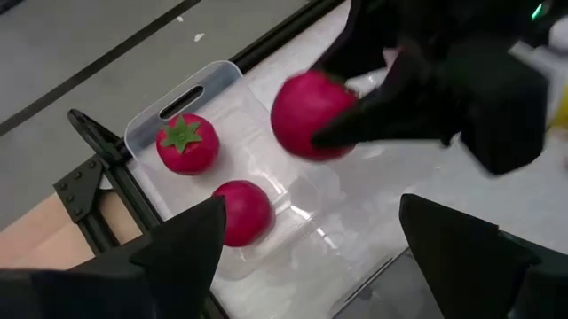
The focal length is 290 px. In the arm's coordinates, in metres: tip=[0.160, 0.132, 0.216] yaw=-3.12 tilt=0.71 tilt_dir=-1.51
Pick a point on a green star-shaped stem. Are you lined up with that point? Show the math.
Green star-shaped stem: at (182, 136)
Spot straight below the gripper: (303, 250)
Gap right in the picture ~ -0.124 m
Gap up in the picture ~ 0.111 m
Picture right, in the arm's axes = (cos(yaw), sin(yaw)) = (cos(-3.12), sin(-3.12)) = (-1.000, -0.022)
Picture up, in the arm's axes = (-sin(yaw), cos(yaw)) = (0.022, -1.000)
Move = gap right * picture right + gap up * picture up = -0.124 * (-1.000, -0.022) + 0.111 * (0.022, -1.000) = (0.126, -0.108) m
Target = tip + move = (0.160, 0.132) + (0.126, -0.108) = (0.286, 0.024) m
Length of the move = sqrt(0.126**2 + (-0.108)**2) = 0.166 m
Lined up (within 0.02 m)? 0.166 >= 0.02, so no
